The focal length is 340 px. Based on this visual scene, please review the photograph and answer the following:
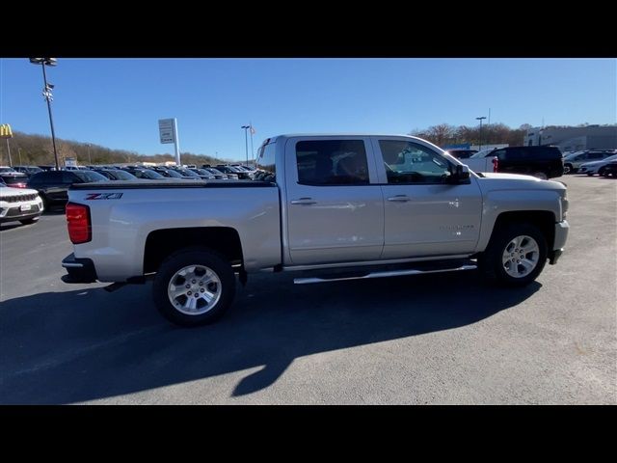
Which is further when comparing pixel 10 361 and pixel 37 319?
pixel 37 319

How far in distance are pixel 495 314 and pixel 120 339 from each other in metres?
4.16

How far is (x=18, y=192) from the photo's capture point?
1030 centimetres

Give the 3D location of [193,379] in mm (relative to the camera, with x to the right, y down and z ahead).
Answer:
(-966, 1241, 2848)

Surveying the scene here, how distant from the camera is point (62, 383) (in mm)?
2822

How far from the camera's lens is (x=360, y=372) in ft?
9.45

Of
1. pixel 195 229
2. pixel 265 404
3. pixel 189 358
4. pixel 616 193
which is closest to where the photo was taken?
pixel 265 404

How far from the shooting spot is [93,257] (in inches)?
139

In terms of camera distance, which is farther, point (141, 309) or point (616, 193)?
point (616, 193)

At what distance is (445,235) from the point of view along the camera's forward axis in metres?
4.38

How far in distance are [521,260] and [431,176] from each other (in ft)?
5.76

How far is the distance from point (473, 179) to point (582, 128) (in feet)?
270

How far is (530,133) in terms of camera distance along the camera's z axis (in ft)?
236

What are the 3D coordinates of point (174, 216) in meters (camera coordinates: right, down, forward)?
(-1.41, -0.16, 3.58)

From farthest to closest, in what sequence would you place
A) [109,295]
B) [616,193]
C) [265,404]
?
[616,193]
[109,295]
[265,404]

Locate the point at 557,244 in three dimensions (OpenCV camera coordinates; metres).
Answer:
(3.45, 0.18, 4.70)

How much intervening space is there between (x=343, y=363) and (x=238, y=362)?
952 mm

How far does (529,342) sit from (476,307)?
0.87 meters

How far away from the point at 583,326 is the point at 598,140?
7687 centimetres

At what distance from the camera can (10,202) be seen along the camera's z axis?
9922 millimetres

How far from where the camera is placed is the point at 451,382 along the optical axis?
107 inches

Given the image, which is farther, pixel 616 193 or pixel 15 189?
pixel 616 193

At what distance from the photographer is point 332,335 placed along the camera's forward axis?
356 centimetres
